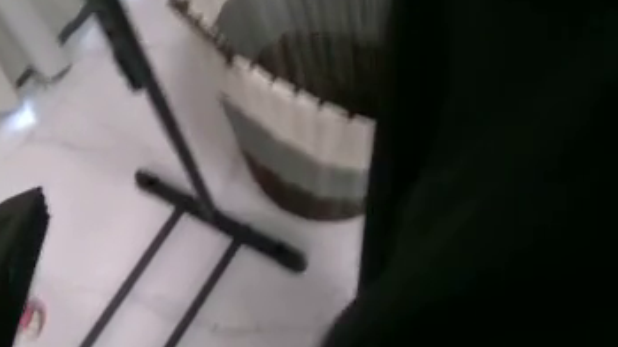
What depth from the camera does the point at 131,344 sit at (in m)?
1.014

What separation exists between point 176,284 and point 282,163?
1.120ft

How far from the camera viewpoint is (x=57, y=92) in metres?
1.328

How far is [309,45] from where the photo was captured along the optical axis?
46.00 inches

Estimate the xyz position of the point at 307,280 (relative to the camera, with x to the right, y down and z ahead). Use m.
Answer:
(-0.006, 0.201, 1.068)

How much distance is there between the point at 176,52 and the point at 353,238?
0.631 m

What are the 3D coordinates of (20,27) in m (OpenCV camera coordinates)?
(-0.630, -0.322, 1.195)

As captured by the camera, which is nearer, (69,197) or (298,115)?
(298,115)

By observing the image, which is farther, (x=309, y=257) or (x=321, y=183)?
(x=309, y=257)

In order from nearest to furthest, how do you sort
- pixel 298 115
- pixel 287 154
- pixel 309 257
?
1. pixel 298 115
2. pixel 287 154
3. pixel 309 257

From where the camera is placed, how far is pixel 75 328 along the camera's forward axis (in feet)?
3.382

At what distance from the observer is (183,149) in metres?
0.890

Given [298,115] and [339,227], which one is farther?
[339,227]

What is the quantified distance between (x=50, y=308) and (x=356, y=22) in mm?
797

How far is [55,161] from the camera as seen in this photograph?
4.025ft

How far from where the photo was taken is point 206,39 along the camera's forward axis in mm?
738

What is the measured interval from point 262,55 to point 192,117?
9.10 inches

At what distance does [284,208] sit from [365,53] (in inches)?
12.89

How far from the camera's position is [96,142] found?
1.250 meters

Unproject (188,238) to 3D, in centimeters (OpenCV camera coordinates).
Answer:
(-24.2, 13.0, 112.1)

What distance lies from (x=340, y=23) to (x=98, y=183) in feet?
1.958

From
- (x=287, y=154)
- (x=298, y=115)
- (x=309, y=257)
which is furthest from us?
(x=309, y=257)

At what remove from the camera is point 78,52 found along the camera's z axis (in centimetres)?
138.6
